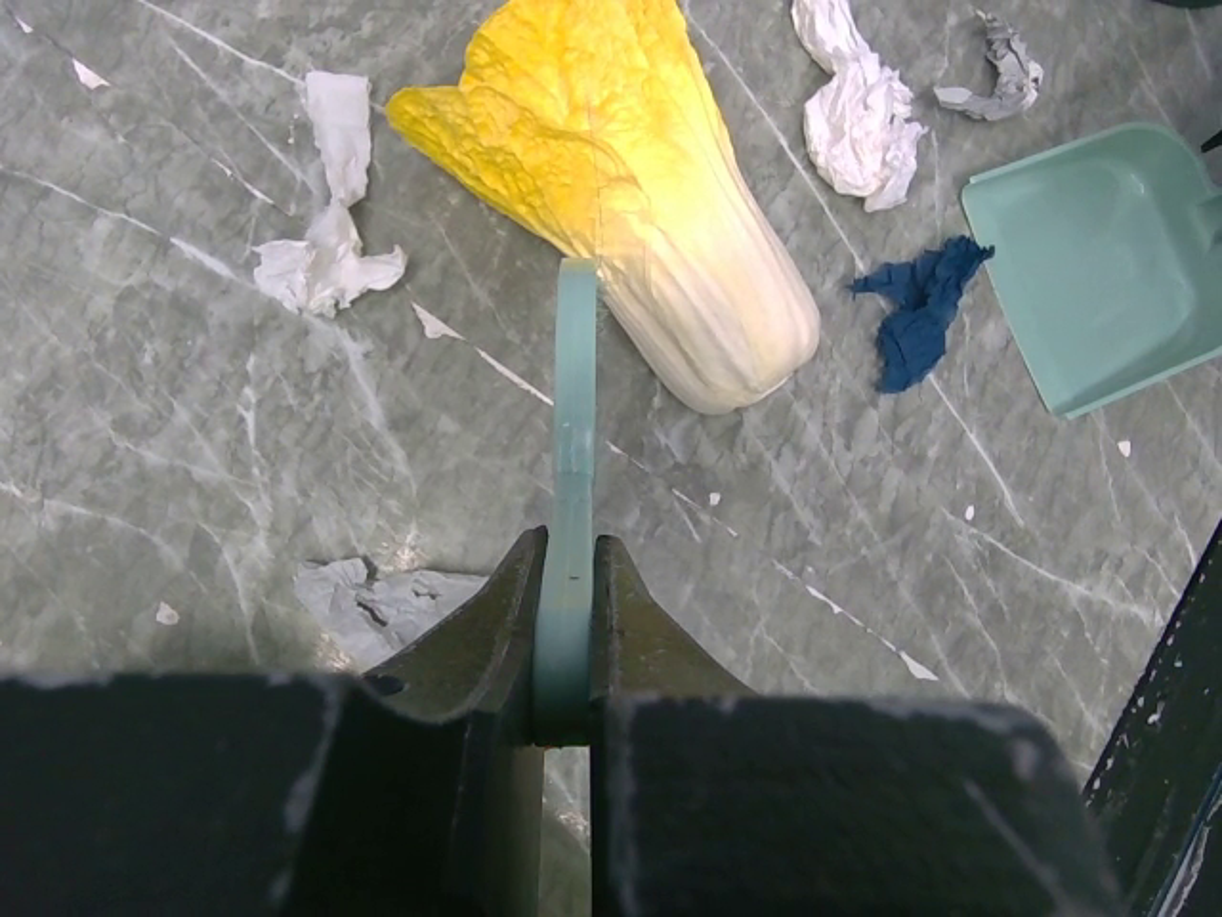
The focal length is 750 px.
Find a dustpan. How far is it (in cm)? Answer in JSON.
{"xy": [1100, 224], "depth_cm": 43.1}
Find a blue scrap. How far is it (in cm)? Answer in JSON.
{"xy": [927, 285], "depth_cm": 39.5}
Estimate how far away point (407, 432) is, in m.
0.354
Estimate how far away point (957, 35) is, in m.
0.428
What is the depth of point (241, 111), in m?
0.356
